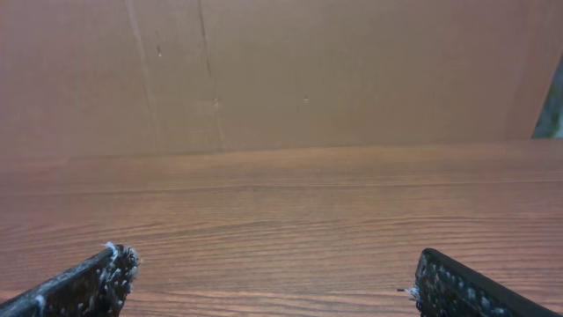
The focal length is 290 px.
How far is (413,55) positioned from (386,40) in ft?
0.20

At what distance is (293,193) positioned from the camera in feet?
1.54

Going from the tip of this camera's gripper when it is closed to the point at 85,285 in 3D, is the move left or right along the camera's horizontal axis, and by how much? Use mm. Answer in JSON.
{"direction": "left", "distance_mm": 48}

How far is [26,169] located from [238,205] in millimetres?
553

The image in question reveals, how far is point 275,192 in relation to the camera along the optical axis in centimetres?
47.6

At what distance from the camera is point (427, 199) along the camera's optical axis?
424mm

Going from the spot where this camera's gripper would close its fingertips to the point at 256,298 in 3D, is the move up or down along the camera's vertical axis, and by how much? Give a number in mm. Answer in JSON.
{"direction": "down", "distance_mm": 112}

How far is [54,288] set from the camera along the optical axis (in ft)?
0.21

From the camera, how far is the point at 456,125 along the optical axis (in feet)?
1.93

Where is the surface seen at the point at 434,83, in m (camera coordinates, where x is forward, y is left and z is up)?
(0.559, -0.305, 0.146)

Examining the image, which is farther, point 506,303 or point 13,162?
point 13,162

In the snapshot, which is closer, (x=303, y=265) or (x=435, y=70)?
(x=303, y=265)

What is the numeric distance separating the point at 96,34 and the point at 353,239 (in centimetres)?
61.5

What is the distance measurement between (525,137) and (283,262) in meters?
0.59

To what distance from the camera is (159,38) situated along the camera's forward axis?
1.846 ft

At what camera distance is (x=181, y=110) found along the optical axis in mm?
622

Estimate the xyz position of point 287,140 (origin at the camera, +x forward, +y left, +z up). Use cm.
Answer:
(63.2, -1.8, 3.7)

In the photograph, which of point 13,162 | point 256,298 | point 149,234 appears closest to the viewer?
point 256,298

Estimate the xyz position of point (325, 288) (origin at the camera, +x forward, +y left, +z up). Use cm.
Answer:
(29.9, -4.9, -13.8)

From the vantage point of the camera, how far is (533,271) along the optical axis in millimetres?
297

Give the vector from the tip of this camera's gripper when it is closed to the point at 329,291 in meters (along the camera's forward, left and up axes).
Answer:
(0.199, -0.052, -0.104)

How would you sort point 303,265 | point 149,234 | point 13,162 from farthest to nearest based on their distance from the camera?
point 13,162 > point 149,234 > point 303,265

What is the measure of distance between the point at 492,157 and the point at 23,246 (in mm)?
780

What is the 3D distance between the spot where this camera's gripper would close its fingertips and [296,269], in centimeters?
24.8

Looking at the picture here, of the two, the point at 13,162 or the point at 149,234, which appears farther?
the point at 13,162

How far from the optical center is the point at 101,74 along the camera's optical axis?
0.60 meters

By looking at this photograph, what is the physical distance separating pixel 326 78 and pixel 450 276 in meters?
0.53
